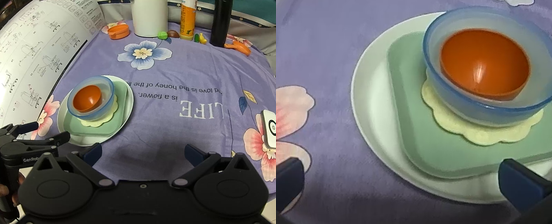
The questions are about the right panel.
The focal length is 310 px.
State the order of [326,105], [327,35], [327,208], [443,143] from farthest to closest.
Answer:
1. [327,35]
2. [326,105]
3. [443,143]
4. [327,208]

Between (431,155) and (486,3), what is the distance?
20.6 cm

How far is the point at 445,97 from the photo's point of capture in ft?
0.643

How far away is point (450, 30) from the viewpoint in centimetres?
21.9

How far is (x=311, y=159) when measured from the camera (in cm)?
21.0

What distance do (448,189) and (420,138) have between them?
41mm

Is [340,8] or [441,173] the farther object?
[340,8]

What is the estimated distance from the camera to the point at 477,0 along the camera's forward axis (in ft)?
1.071

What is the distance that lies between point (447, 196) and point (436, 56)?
0.092 meters

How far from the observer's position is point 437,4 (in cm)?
31.9

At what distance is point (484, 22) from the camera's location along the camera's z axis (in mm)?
229

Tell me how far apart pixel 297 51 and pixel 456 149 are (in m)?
0.176

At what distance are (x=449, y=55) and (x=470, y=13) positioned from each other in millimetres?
44

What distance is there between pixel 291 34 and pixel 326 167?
15.3cm

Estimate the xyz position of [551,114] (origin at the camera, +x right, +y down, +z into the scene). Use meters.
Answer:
(0.110, 0.004, 0.228)

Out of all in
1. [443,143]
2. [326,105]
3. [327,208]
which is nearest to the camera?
[327,208]

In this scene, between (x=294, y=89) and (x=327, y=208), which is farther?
(x=294, y=89)

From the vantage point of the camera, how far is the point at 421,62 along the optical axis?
0.252m

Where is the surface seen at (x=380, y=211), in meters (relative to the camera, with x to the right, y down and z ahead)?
(-0.021, 0.065, 0.191)

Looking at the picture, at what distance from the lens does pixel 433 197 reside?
0.648 feet

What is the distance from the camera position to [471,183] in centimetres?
19.7

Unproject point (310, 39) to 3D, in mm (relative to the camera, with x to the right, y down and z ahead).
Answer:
(-102, -71, 283)

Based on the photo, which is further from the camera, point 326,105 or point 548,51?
point 326,105
